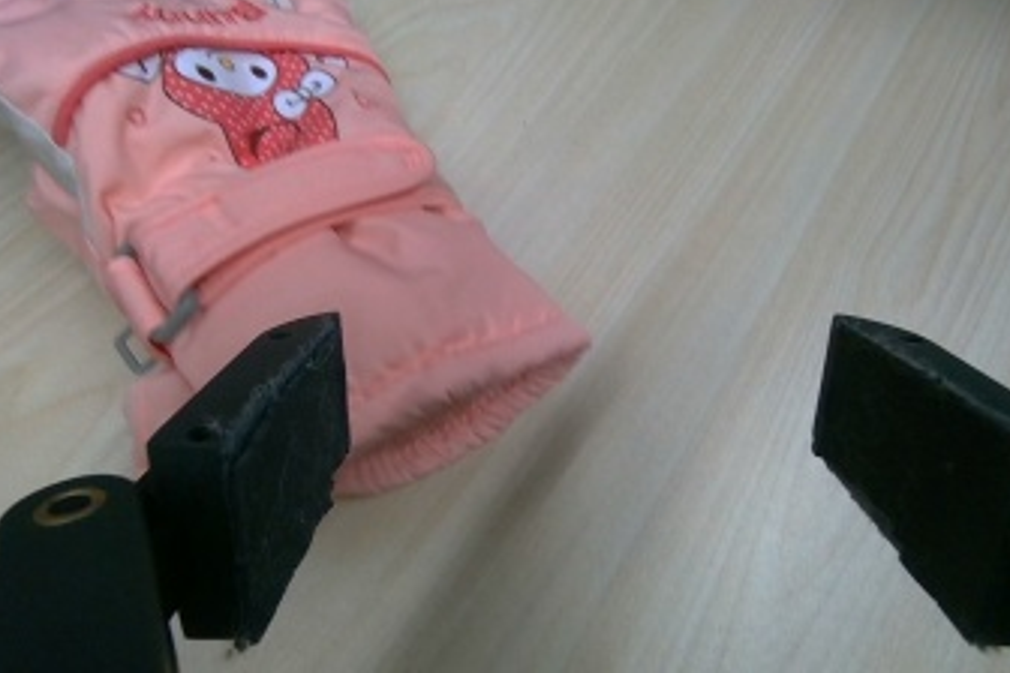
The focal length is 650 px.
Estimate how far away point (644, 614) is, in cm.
15.3
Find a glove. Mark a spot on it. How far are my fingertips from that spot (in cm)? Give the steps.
Where the fingertips would meet: pixel (585, 350), depth ≈ 11.2 cm
Glove: pixel (244, 196), depth ≈ 13.4 cm
Ahead = object depth − fingertip depth = 13.4 − 11.2 = 2.2 cm
Right of the fingertips ≈ -6.8 cm
Down from the fingertips ≈ -3.0 cm
Straight-line distance = √(ahead² + right² + down²) = √(2.2² + (-6.8)² + (-3.0)²) = 7.8 cm
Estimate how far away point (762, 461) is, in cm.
17.1
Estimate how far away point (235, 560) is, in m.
0.066
